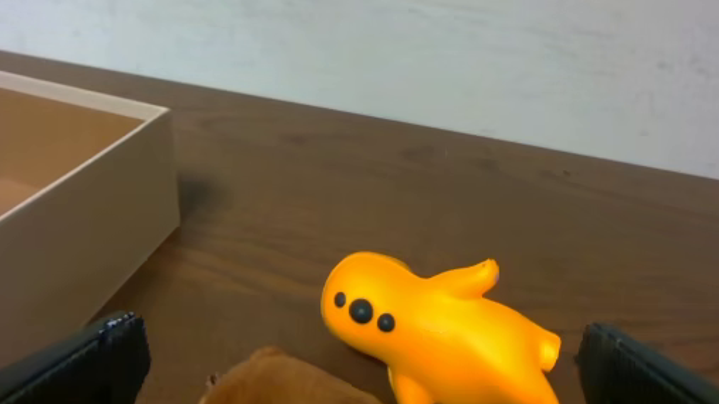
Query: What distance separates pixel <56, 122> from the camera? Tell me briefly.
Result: From the lens, pixel <56, 122> is about 13.8 in away.
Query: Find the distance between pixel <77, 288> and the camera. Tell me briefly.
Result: Pixel <77, 288> sits 10.8 in from the camera.
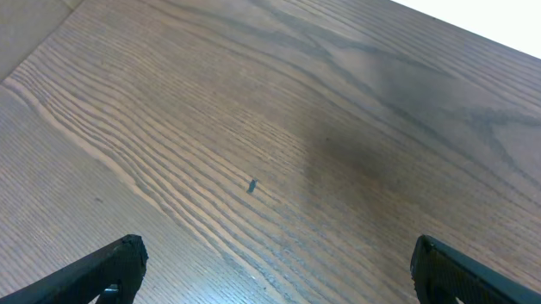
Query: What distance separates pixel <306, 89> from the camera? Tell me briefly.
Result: From the lens, pixel <306, 89> is about 12.5 in away.
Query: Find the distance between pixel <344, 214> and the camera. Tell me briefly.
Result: Pixel <344, 214> sits 10.6 in from the camera.
